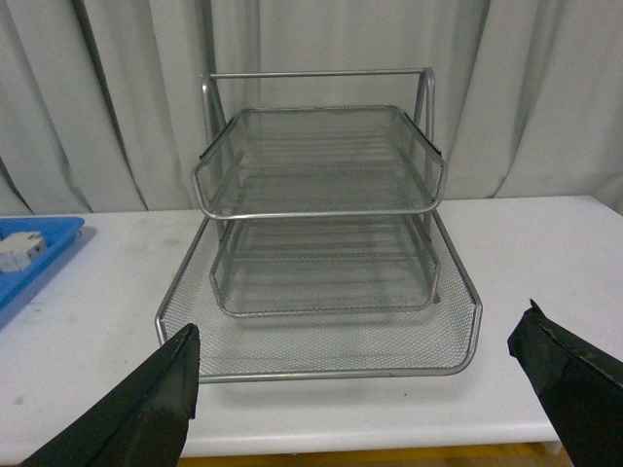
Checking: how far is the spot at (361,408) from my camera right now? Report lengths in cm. 37.6
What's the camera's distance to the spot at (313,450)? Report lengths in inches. 14.0
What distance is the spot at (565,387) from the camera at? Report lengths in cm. 8.3
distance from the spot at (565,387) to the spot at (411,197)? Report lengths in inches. 15.9
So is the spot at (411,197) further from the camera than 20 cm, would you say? yes
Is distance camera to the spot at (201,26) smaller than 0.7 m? yes
